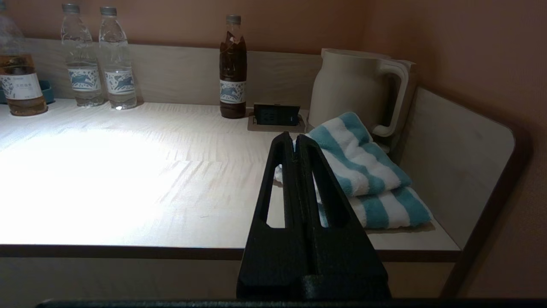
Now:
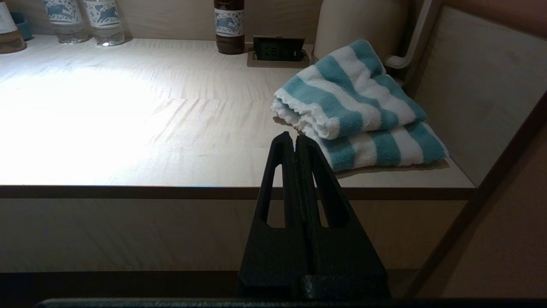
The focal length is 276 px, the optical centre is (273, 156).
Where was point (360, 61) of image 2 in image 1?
[349, 131]
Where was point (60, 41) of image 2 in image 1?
[78, 104]
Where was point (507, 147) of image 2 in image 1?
[482, 212]
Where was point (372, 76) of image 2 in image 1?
[360, 144]
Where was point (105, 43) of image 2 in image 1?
[118, 107]
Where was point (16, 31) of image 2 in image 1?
[41, 97]
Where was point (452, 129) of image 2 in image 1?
[435, 193]
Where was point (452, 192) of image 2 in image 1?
[439, 254]
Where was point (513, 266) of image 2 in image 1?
out of view
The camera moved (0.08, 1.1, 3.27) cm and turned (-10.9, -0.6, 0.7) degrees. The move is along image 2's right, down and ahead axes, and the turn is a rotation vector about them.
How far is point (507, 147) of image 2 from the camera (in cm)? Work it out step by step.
Match in image 1: (482, 212)
Lens distortion: small
Without the rotation = (482, 212) rotated by (10.9, 0.6, -0.7) degrees = (483, 156)
Parallax in x = 483 - 507 = -24 px
Pixels from centre = 483 - 273 = 210 px
Depth = (focal length × move right - pixels from centre × move ahead) / parallax = (276 × 0.08 - 210 × 3.27) / (-24) = (22.08 - 686.7) / (-24) = -664.62 / (-24) = 27.7 cm
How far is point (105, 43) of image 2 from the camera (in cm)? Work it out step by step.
Match in image 1: (118, 107)
Lens distortion: small
Without the rotation = (118, 107) rotated by (10.9, 0.6, -0.7) degrees = (113, 53)
Parallax in y = 53 - 43 = 10 px
Pixels from centre = 53 - 156 = -103 px
Depth = (focal length × move down - pixels from centre × move ahead) / parallax = (276 × 1.1 - (-103) × 3.27) / 10 = (303.6 - (-336.81)) / 10 = 640.41 / 10 = 64.0 cm
